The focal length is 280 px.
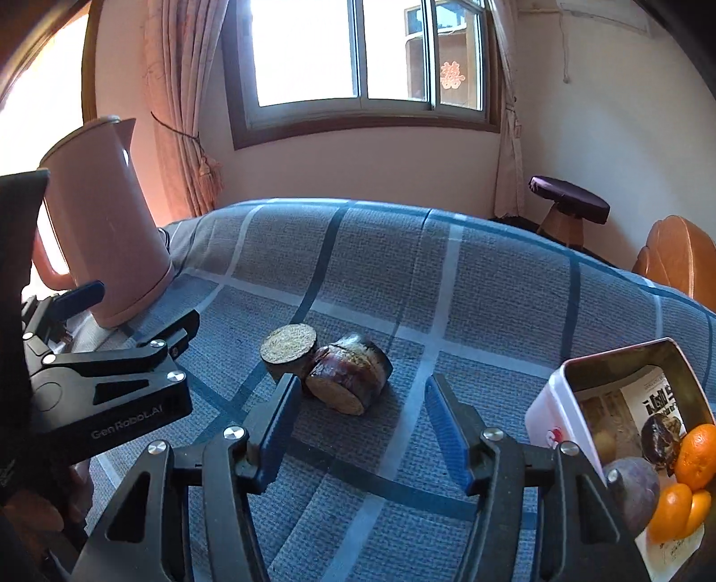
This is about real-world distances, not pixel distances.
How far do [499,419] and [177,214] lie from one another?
100.0cm

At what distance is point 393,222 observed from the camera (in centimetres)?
22.1

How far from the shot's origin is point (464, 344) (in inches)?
7.21

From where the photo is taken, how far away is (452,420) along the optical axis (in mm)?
85

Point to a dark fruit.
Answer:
(660, 437)

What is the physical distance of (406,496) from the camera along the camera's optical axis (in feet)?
0.38

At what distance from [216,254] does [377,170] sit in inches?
45.18

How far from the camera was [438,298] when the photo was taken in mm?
199

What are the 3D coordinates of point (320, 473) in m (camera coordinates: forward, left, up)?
(0.126, 0.021, -0.088)

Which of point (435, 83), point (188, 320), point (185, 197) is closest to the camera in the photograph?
point (188, 320)

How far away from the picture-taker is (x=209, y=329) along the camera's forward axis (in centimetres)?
21.2

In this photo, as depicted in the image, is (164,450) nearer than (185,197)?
Yes

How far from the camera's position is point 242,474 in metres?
0.06

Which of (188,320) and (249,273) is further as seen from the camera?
(249,273)

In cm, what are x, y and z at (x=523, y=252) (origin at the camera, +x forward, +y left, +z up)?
(18.3, -12.6, 4.3)

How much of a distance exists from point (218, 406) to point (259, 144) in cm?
100.6

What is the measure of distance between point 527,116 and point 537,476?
2485 millimetres

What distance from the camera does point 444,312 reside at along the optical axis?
0.20 m

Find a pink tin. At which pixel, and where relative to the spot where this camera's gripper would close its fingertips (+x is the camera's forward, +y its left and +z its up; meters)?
(550, 409), offset (-0.017, -0.098, -0.017)

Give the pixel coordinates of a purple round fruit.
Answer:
[633,489]
